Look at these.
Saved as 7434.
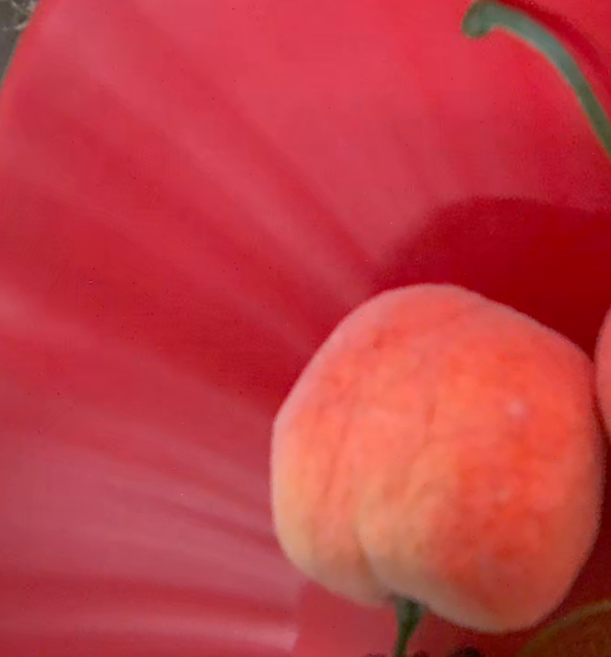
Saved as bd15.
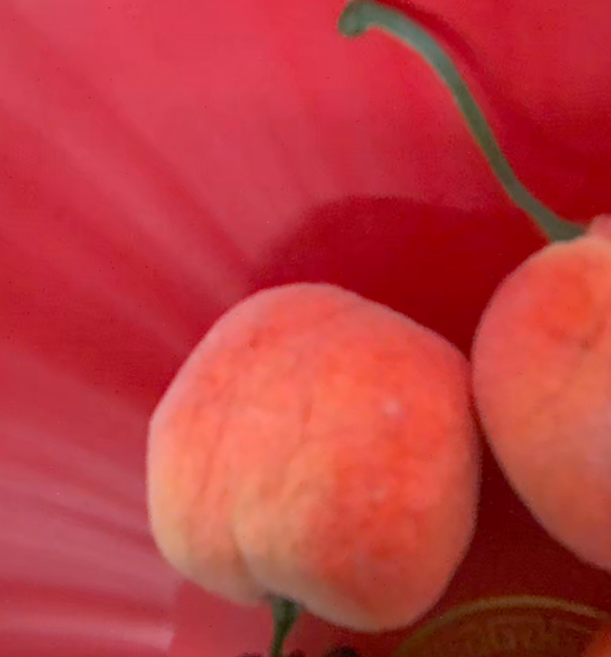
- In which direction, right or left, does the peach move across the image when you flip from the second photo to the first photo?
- right
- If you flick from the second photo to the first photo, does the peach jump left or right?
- right
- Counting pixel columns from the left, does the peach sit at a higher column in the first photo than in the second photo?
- yes
